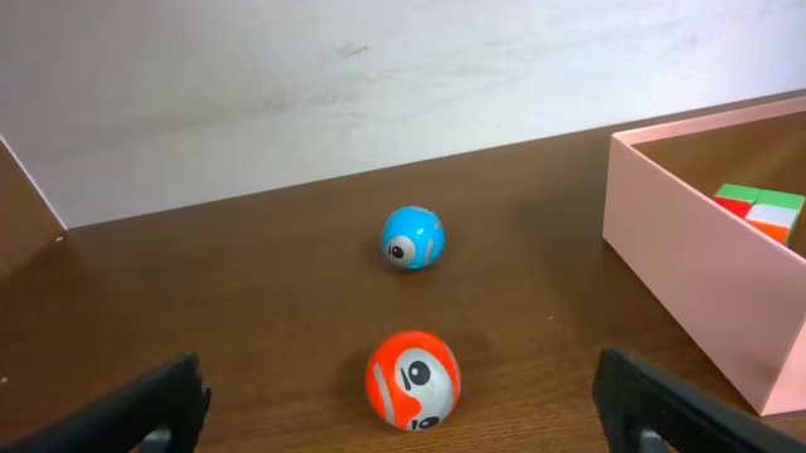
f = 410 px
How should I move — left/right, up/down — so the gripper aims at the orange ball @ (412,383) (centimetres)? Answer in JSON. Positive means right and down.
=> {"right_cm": 0.5, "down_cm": 10.3}
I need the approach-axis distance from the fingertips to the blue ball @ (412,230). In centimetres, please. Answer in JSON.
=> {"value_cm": 25.6}
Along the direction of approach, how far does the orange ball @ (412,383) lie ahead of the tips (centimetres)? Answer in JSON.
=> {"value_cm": 9.3}
